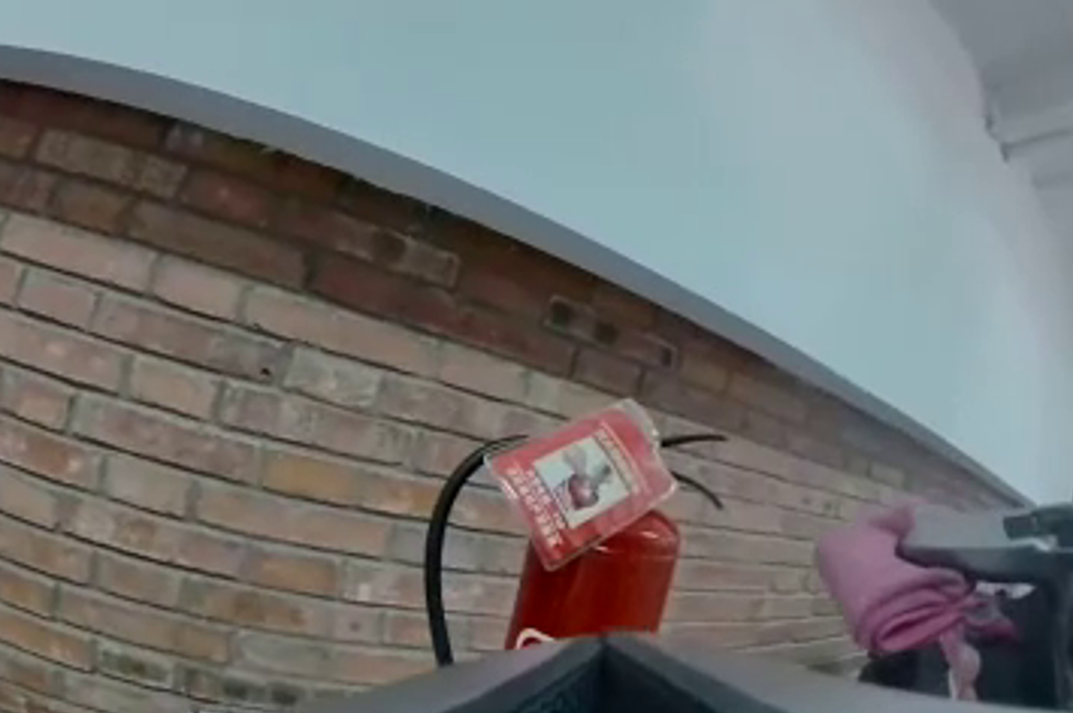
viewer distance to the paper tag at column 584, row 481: 33.8 cm
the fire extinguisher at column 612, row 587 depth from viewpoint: 33.5 cm
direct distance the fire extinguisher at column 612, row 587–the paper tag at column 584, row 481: 8.4 cm
